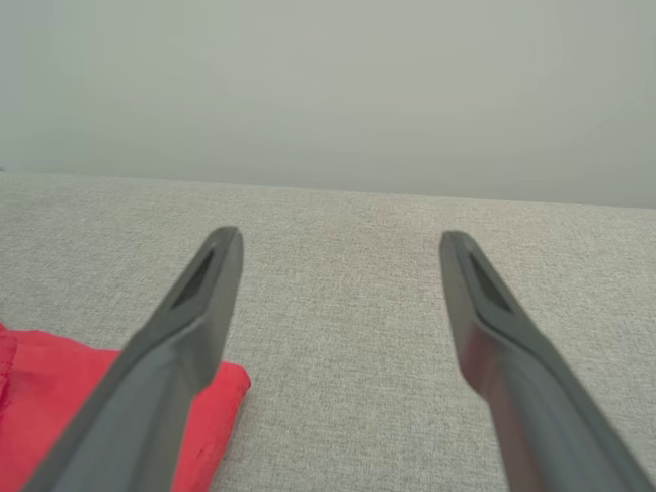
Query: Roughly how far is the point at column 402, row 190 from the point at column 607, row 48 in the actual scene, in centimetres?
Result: I'd say 29.7 centimetres.
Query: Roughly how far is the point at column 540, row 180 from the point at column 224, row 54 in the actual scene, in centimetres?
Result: I'd say 44.5 centimetres.
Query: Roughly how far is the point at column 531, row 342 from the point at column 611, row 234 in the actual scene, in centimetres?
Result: I'd say 38.8 centimetres.
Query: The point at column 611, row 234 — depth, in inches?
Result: Roughly 16.1 inches.
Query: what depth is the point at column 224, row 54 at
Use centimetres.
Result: Roughly 63.5 centimetres.
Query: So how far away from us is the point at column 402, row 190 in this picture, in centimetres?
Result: Estimated at 68.9 centimetres.
